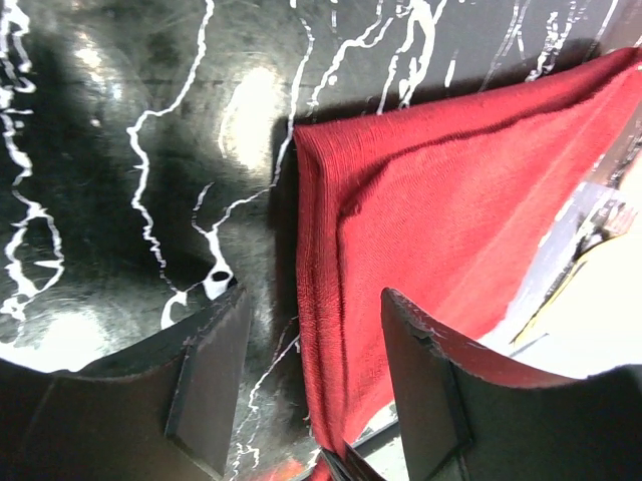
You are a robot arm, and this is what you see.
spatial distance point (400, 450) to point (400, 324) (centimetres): 39.6
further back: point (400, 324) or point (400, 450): point (400, 450)
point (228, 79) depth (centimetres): 10.4
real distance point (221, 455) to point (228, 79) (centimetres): 10.4
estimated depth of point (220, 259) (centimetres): 13.6
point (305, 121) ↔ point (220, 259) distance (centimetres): 5.5
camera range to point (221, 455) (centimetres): 11.0
